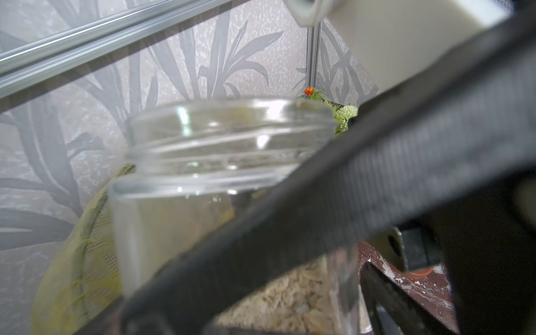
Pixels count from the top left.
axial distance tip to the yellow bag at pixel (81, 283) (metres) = 0.039
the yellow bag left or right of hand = left
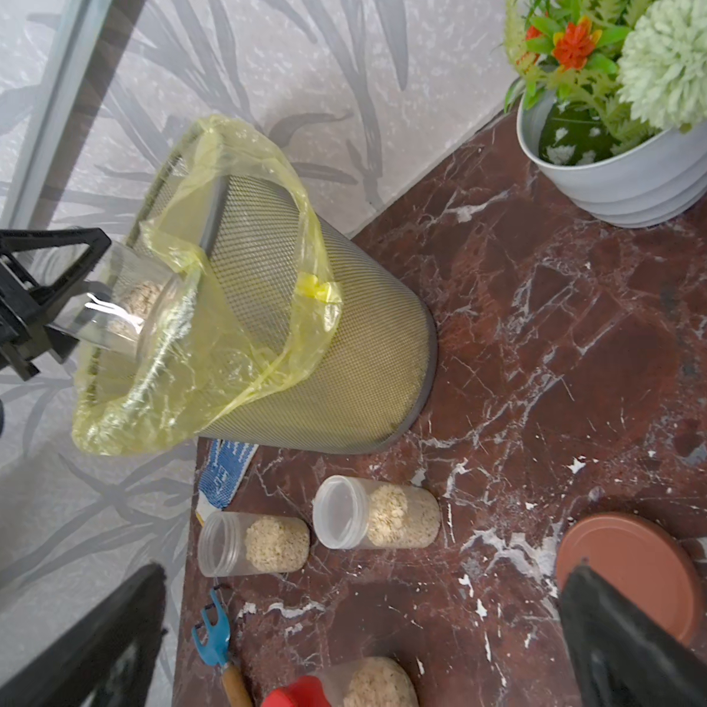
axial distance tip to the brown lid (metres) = 0.125
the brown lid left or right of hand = right
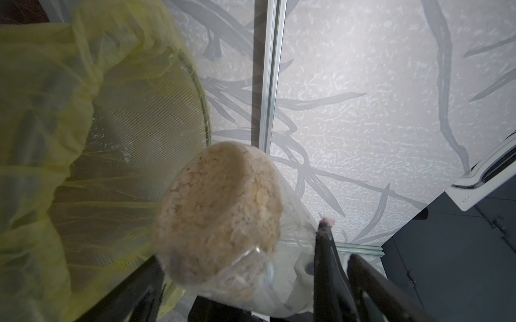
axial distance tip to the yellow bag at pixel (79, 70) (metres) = 0.030
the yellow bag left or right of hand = left
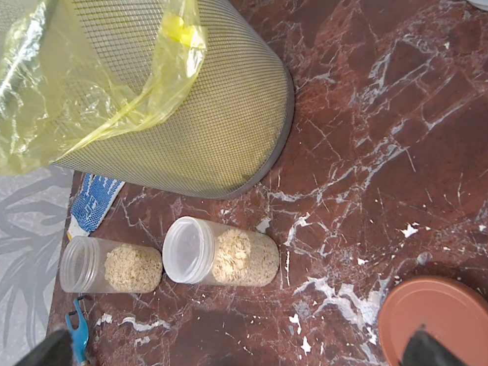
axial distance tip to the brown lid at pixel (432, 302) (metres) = 0.119
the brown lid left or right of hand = right
